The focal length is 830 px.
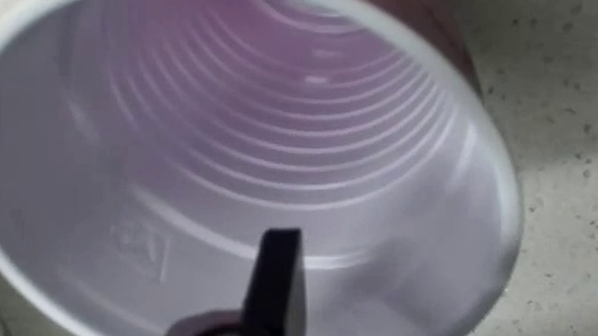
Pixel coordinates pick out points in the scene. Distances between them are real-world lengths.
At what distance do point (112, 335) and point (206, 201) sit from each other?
1.58 inches

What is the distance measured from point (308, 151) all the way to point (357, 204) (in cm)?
2.1

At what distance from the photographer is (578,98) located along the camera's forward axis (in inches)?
9.86

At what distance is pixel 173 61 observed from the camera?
0.640 feet

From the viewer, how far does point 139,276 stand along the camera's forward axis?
17.6cm

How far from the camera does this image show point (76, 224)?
167mm

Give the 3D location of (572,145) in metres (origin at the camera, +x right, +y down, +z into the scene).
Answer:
(0.089, -0.007, 0.261)

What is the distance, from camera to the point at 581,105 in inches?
9.90

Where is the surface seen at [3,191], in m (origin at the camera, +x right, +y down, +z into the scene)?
(-0.050, 0.004, 0.148)

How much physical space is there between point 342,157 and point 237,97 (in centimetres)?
3.0

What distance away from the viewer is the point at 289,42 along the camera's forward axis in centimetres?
22.4

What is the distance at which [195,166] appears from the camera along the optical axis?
19.4cm

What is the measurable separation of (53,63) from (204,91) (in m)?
0.053

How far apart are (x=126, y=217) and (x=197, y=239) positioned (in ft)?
0.059

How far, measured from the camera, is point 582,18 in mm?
233

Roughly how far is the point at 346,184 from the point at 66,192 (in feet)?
0.217

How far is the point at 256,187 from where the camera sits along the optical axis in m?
0.200

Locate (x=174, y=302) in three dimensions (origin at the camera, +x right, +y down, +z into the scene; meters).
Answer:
(-0.026, 0.028, 0.178)
